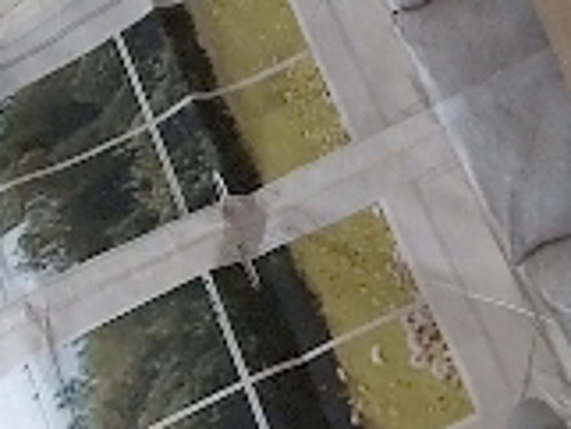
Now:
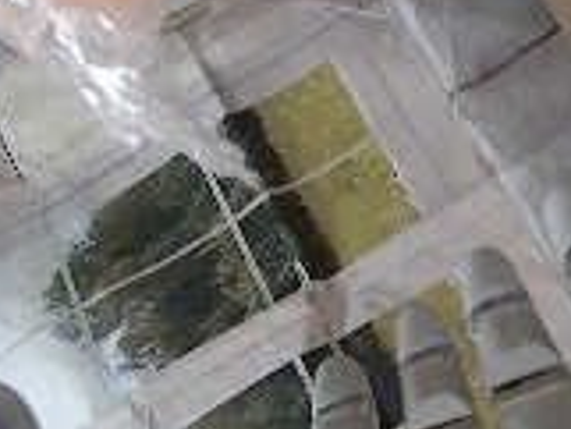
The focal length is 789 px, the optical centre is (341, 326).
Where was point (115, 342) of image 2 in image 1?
[15, 238]
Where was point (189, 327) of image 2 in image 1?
[96, 231]
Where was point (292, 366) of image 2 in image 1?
[200, 282]
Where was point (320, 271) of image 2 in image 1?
[240, 185]
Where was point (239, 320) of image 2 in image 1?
[149, 229]
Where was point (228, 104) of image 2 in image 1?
out of view
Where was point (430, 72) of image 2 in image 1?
out of view
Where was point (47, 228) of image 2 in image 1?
out of view
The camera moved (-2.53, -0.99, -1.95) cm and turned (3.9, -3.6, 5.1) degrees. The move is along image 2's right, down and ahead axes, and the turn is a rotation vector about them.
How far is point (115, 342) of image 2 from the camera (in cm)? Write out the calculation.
In image 1: (15, 238)
Lens distortion: small, but non-square pixels can throw off triangulation
Depth ≈ 56.6 cm
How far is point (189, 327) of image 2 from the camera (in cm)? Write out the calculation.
In image 1: (96, 231)
Lens distortion: small, but non-square pixels can throw off triangulation
Depth ≈ 56.0 cm
